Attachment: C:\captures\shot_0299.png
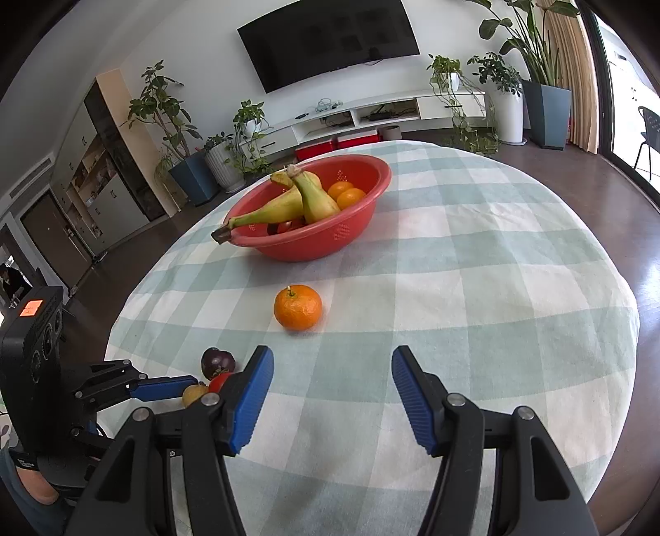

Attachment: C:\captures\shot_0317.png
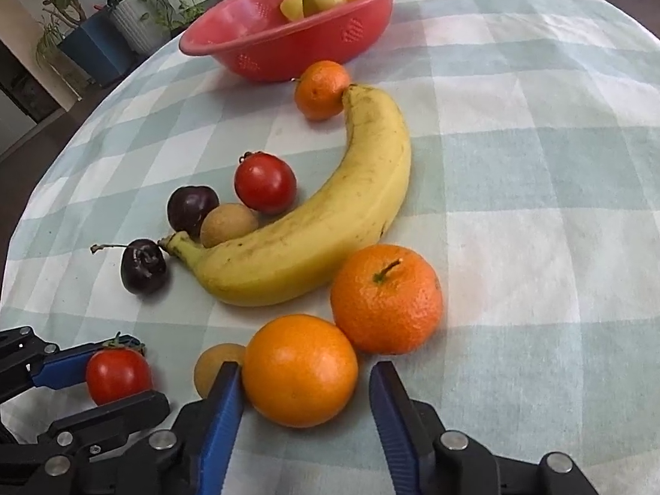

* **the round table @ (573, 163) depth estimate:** 13.5 cm.
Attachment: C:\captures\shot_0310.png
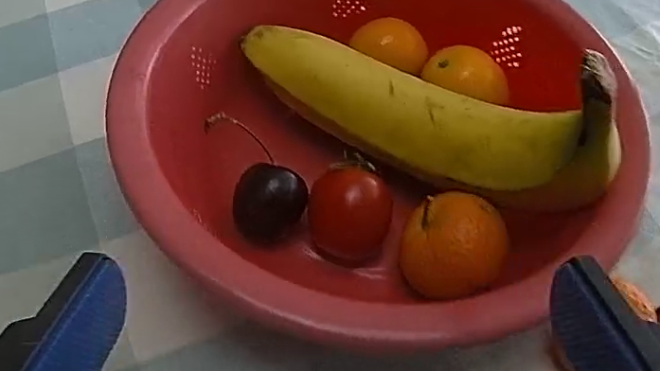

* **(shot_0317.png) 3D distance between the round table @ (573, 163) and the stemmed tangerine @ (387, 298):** 12.3 cm.
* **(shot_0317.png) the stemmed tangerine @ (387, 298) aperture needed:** 3.7 cm.
